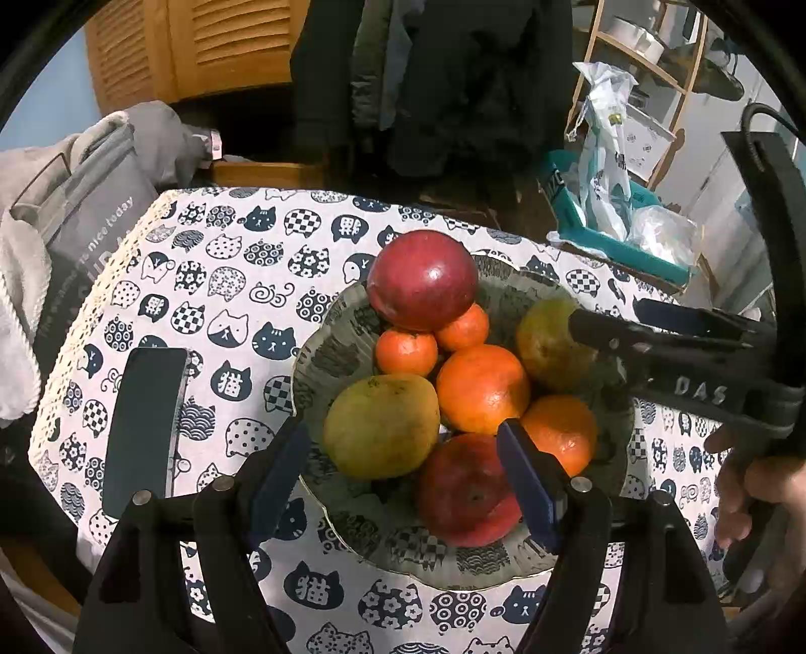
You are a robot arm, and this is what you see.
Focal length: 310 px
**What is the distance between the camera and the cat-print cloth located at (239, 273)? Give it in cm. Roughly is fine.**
About 27 centimetres from the camera.

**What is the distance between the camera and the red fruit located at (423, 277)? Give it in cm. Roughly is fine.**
About 18 centimetres from the camera.

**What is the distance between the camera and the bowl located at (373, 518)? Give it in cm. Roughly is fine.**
About 18 centimetres from the camera.

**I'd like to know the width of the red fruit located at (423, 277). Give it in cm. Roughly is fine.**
7 centimetres

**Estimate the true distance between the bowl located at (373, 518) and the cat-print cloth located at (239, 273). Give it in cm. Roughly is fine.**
Around 25 centimetres, point to point.

